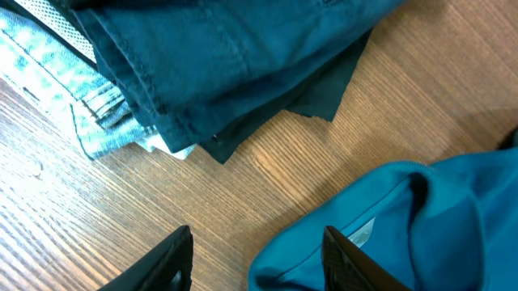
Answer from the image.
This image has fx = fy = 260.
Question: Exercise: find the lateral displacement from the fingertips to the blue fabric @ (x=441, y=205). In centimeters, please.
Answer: 13cm right

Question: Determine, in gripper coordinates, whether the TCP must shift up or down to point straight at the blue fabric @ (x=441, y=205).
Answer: down

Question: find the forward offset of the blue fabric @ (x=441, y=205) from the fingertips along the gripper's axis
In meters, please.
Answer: 0.08m

